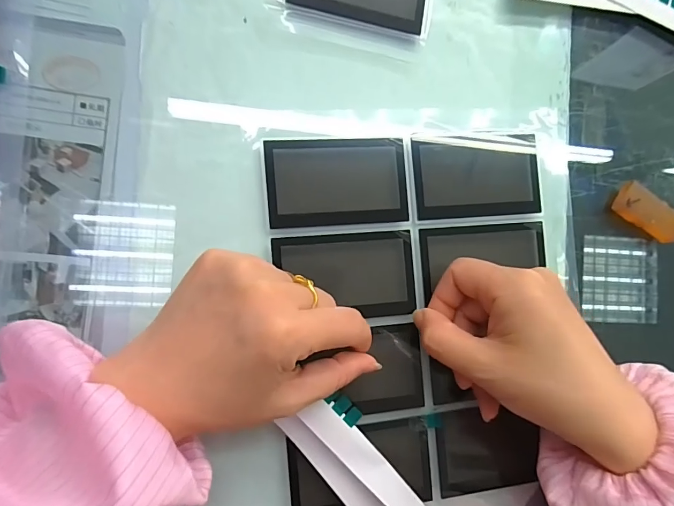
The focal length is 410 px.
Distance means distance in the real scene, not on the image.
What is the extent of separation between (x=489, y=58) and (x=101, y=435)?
0.991ft

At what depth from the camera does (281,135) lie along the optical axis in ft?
0.814

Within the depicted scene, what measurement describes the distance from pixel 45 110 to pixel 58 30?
47mm

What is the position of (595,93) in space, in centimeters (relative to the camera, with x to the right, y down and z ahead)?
(18.1, -11.1, 28.2)

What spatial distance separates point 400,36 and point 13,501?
11.90 inches

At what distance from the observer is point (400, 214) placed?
253mm

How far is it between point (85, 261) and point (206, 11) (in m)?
0.162

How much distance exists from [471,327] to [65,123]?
0.257 meters

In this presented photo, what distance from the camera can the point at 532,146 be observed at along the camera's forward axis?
0.266m

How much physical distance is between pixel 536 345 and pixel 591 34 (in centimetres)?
23.3

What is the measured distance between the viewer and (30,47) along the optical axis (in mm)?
236

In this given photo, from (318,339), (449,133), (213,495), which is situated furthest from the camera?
(449,133)

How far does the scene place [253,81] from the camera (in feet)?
0.843

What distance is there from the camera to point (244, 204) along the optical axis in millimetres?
241

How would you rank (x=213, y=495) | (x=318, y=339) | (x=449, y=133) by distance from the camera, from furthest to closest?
1. (x=449, y=133)
2. (x=213, y=495)
3. (x=318, y=339)

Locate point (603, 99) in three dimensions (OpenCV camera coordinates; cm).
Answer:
(18.7, -10.6, 28.2)

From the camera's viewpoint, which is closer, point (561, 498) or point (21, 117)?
point (561, 498)

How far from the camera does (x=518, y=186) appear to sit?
266mm

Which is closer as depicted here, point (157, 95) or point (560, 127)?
point (157, 95)

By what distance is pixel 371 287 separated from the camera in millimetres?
250

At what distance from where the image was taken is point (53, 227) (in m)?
0.230

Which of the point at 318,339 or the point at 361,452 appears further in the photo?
the point at 361,452

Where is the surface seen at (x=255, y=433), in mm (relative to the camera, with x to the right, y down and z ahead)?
(-46, 103, 229)
